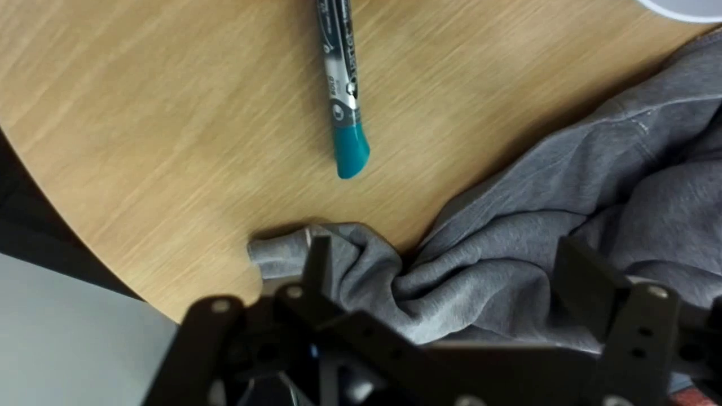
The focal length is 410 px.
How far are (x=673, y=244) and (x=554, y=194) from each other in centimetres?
7.9

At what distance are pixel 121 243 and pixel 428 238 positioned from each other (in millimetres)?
214

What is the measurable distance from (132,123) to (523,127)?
0.761 feet

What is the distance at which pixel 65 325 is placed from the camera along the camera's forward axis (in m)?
0.99

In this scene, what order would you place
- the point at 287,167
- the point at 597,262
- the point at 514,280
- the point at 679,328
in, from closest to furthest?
the point at 679,328, the point at 597,262, the point at 287,167, the point at 514,280

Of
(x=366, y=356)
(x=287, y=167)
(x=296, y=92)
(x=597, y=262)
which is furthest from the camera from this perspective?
(x=287, y=167)

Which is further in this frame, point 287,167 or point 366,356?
point 287,167

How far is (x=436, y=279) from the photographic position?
30.4 centimetres

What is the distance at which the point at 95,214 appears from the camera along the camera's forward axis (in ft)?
0.82

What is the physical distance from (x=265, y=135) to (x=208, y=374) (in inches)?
6.88

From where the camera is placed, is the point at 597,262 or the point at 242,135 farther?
the point at 242,135

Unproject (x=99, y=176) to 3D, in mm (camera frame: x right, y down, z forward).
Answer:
(-150, -16, 235)

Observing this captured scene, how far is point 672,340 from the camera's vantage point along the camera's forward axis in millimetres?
89

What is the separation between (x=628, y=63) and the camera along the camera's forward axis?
25.0 cm

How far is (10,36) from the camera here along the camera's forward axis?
17.9 cm

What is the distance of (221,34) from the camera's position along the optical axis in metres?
0.20

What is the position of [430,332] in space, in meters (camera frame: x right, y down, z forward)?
(0.048, 0.093, 0.300)

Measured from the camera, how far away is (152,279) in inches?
11.82

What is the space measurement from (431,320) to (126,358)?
106.3 centimetres

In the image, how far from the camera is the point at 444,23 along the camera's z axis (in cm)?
21.4

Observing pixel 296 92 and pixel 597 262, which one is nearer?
pixel 597 262

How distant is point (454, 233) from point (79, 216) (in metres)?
0.25

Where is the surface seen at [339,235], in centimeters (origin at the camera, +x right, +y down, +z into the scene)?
(-1.8, 2.3, 30.3)
